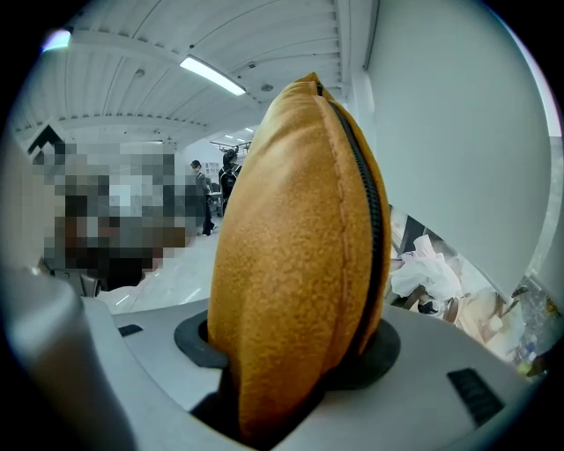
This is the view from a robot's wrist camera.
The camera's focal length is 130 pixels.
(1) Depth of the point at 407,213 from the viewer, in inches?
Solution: 28.0 in
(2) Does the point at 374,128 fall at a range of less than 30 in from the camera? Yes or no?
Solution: no
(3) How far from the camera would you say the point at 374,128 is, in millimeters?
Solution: 1241 mm
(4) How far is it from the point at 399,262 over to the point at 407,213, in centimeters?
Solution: 42.1 cm
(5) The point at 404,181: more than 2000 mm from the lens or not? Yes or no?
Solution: no
